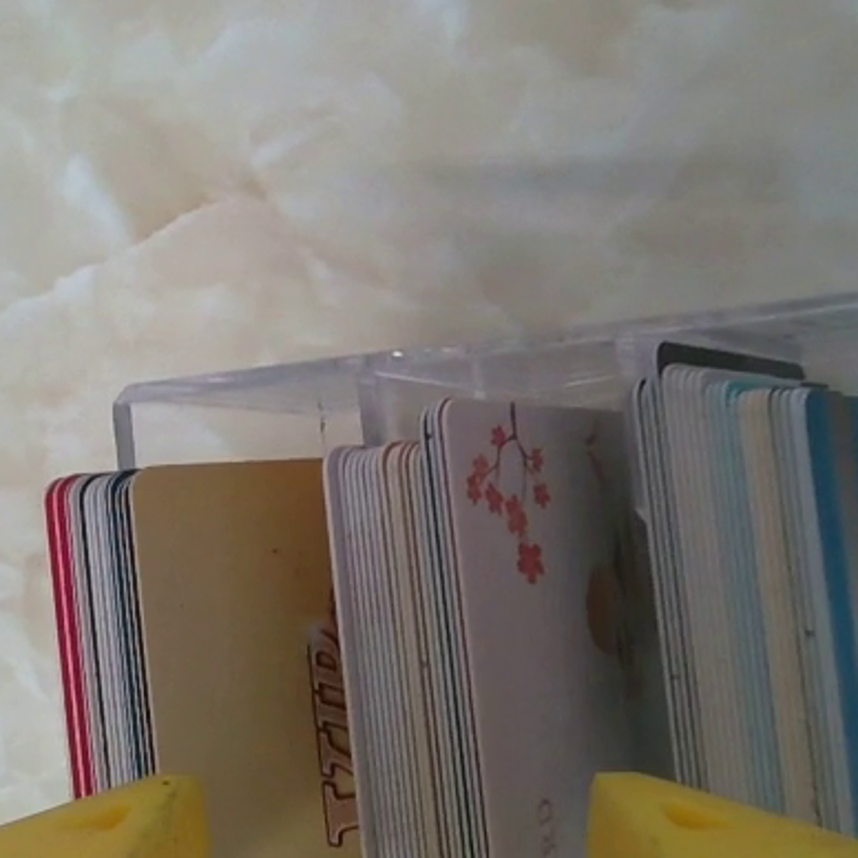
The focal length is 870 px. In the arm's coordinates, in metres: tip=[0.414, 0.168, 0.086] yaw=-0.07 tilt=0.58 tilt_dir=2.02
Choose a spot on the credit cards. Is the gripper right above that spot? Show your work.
Credit cards: at (392, 677)
Going straight down, the gripper lands at: (409, 803)
Error right in the picture ≈ -0.002 m
Error up in the picture ≈ 0.014 m
Picture right, in the arm's axes = (cos(yaw), sin(yaw)) = (cos(-0.07), sin(-0.07)) = (0.998, -0.070)
Picture up, in the arm's axes = (-sin(yaw), cos(yaw)) = (0.070, 0.998)
Move = error right · picture right + error up · picture up = -0.002 · (0.998, -0.070) + 0.014 · (0.070, 0.998) = (-0.001, 0.014) m
New position = tip + move = (0.414, 0.168) + (-0.001, 0.014) = (0.413, 0.182) m
Length of the move = √((-0.001)² + 0.014²) = 0.014 m
Lined up (within 0.02 m)? 0.014 < 0.02, so yes
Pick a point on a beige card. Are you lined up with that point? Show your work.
Beige card: at (224, 657)
Going straight down, the gripper lands at: (409, 803)
Error right in the picture ≈ -0.024 m
Error up in the picture ≈ 0.015 m
Picture right, in the arm's axes = (cos(yaw), sin(yaw)) = (cos(-0.07), sin(-0.07)) = (0.998, -0.070)
Picture up, in the arm's axes = (-sin(yaw), cos(yaw)) = (0.070, 0.998)
Move = error right · picture right + error up · picture up = -0.024 · (0.998, -0.070) + 0.015 · (0.070, 0.998) = (-0.023, 0.017) m
New position = tip + move = (0.414, 0.168) + (-0.023, 0.017) = (0.391, 0.185) m
Length of the move = √((-0.023)² + 0.017²) = 0.029 m
Lined up (within 0.02 m)? 0.029 ≥ 0.02, so no
